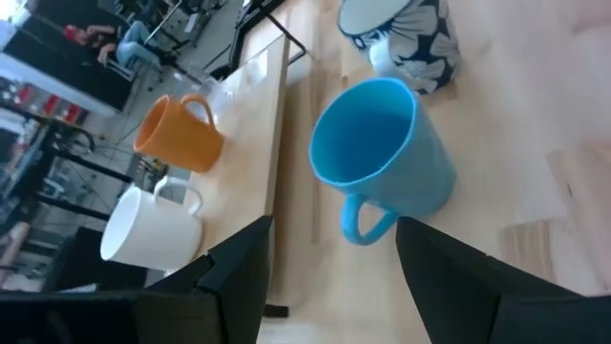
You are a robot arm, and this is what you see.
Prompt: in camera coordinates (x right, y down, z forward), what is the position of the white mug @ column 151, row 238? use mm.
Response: (-173, 70, 340)

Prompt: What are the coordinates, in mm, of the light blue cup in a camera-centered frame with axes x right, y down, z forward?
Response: (66, -17, 289)

